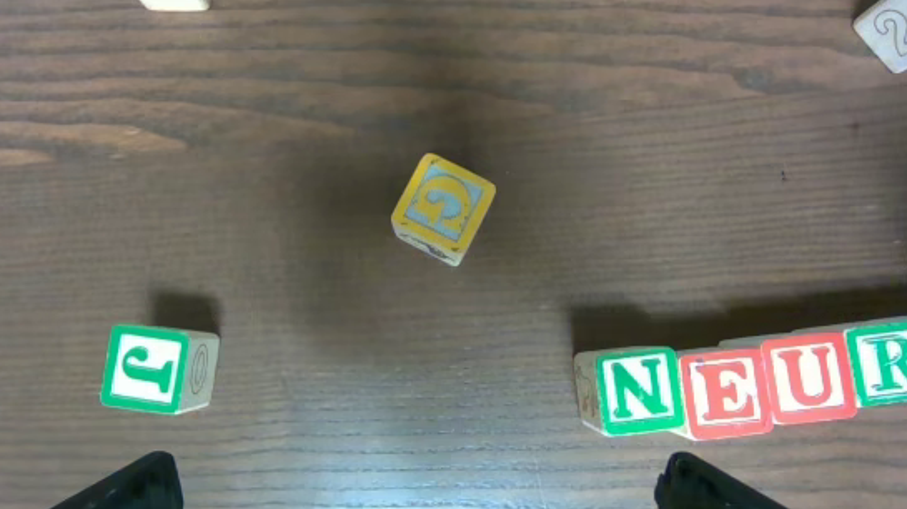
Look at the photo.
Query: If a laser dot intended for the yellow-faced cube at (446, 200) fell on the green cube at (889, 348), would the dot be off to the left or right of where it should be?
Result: right
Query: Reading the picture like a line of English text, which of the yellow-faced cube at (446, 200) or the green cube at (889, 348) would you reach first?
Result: the yellow-faced cube
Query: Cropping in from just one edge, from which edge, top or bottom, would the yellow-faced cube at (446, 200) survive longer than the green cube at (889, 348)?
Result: bottom
